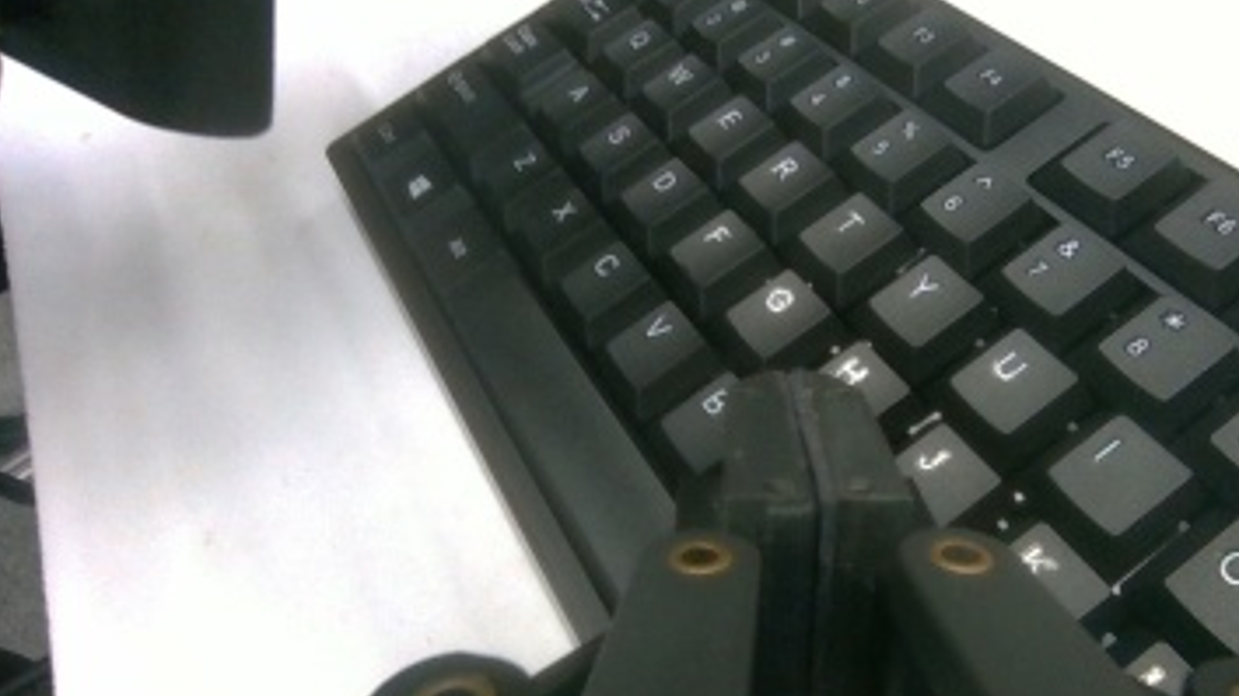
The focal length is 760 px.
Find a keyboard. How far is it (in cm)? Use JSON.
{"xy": [750, 173], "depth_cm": 14.3}
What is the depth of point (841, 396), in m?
0.092
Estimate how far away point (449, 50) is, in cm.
22.1
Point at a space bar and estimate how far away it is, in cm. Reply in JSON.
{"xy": [600, 484], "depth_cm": 12.2}
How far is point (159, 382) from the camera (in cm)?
18.0
